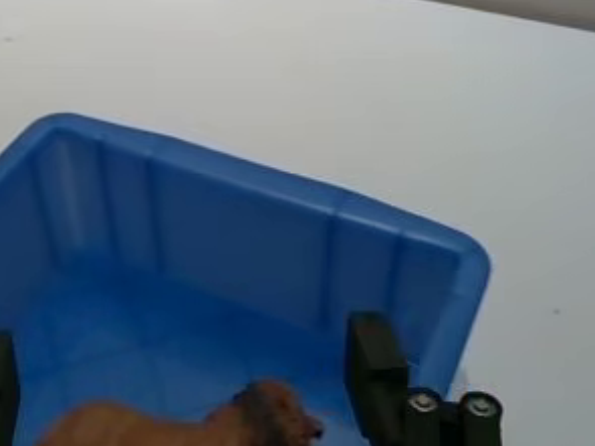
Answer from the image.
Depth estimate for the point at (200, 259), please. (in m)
0.322 m

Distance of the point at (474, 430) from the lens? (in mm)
156 mm

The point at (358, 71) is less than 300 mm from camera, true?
no

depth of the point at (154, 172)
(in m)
0.298 m

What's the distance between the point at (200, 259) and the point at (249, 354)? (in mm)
42 mm

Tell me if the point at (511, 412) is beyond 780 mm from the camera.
no

